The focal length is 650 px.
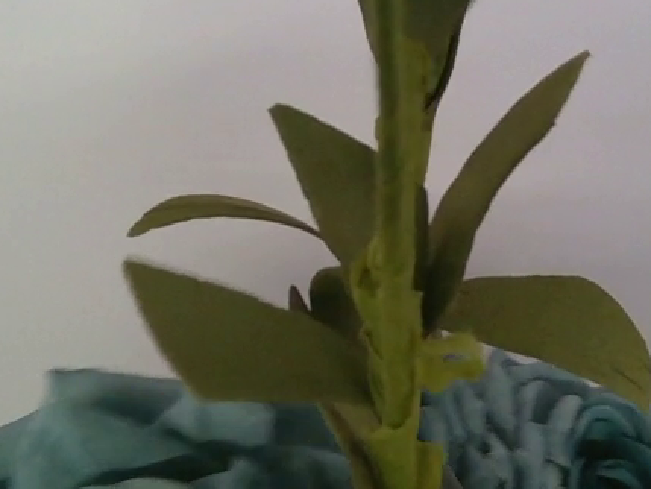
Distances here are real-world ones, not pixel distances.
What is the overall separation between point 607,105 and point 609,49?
34 millimetres

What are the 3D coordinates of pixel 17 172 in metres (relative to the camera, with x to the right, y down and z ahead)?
(-0.148, -0.035, 0.334)

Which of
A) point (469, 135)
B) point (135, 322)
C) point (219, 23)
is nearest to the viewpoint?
point (219, 23)

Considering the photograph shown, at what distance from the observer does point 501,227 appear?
40.0cm

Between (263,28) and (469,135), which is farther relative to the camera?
(469,135)

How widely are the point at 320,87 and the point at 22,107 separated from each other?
137mm

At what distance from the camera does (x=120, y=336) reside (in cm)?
40.9

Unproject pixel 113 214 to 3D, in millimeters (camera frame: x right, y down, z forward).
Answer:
(-110, -15, 356)

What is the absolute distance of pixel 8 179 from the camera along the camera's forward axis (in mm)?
336

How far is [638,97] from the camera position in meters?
0.355

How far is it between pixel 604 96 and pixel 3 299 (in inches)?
13.91

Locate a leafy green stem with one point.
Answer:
[389, 275]

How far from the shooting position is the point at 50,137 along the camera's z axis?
0.326m

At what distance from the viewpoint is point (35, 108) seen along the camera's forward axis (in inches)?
12.44

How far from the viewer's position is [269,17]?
30.3 cm

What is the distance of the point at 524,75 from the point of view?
337mm

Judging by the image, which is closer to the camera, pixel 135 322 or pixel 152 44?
pixel 152 44

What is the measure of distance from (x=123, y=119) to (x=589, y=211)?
27.8 centimetres
